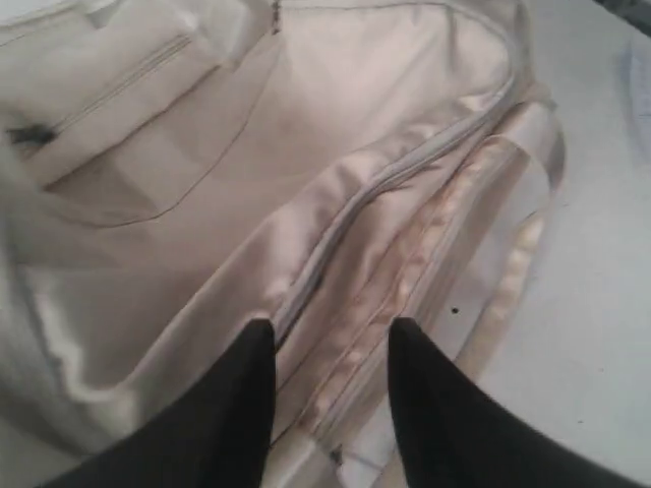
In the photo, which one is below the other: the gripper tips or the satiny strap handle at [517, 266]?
the gripper tips

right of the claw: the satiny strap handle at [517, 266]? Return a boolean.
true

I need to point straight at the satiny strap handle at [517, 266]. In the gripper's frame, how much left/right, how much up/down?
right: 0.152 metres and down: 0.103 metres

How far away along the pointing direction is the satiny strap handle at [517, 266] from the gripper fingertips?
0.262 metres

